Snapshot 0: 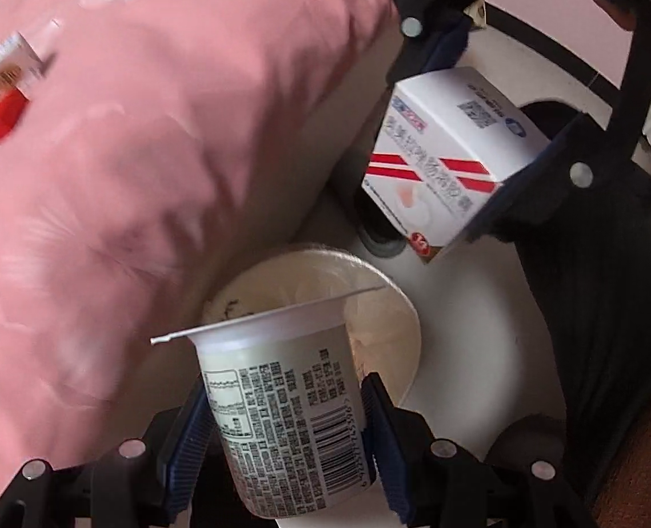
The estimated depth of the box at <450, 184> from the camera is 9.8 cm.
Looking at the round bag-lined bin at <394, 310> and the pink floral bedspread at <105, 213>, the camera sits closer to the pink floral bedspread.
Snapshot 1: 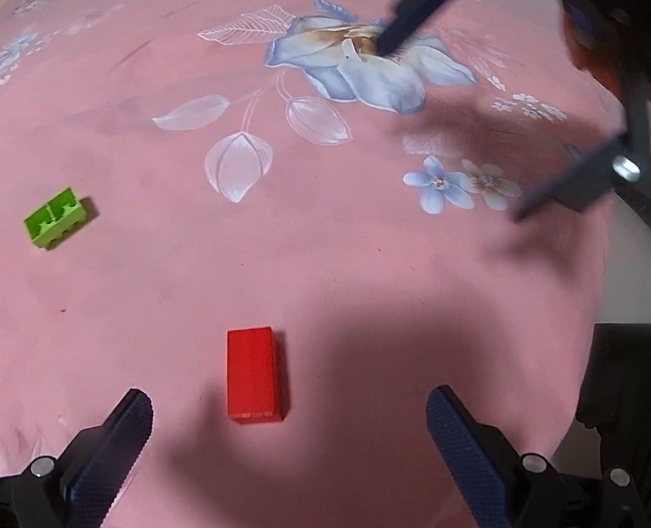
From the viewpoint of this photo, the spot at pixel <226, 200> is 20.6 cm away.
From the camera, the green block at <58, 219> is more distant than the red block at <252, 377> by 4.9 cm.
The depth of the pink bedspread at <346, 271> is 17.8 cm.
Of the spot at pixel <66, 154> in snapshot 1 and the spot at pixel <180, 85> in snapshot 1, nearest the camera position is the spot at pixel <66, 154> in snapshot 1.
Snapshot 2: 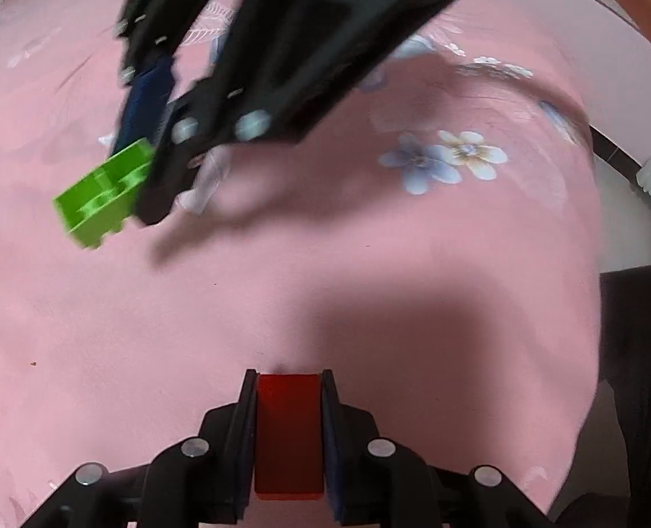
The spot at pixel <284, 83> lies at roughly 7.3 cm from the camera.
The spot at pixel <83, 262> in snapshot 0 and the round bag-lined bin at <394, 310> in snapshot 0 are 36.0 cm apart.
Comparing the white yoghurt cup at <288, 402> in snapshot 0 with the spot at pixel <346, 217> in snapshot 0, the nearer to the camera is the white yoghurt cup at <288, 402> in snapshot 0.
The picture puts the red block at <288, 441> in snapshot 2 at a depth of 8.9 cm.
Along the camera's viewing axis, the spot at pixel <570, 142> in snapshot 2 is 22.0 cm out.
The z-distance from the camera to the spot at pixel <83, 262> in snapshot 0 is 13.2 cm.
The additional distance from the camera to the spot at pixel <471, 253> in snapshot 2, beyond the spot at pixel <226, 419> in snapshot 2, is 7.0 cm.
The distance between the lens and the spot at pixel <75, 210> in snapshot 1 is 18.6 cm.
